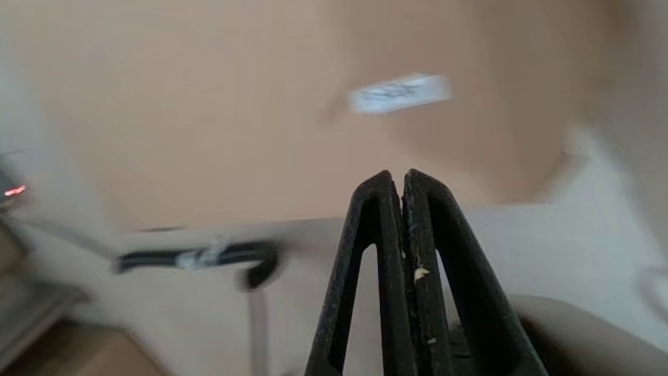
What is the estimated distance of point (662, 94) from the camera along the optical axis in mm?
329

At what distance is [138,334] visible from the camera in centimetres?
102.6

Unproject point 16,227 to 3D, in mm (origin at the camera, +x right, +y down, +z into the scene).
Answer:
(-521, 66, 1015)

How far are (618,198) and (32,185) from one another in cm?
75.3

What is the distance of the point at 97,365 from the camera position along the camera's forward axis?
1038 millimetres

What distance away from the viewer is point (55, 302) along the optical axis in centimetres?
113.9

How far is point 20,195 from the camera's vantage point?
0.90m

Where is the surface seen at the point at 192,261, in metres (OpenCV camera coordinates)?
(-0.164, 0.085, 0.714)

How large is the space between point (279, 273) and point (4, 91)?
0.38 metres

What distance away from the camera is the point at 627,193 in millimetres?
377

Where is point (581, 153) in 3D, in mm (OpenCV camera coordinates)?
(154, -21, 379)

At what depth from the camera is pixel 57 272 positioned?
104.7cm

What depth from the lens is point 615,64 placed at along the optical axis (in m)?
0.34

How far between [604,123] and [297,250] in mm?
317

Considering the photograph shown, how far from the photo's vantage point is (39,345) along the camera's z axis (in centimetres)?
111.8

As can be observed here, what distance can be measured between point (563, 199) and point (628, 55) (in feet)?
0.37

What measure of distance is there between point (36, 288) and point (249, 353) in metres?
0.53
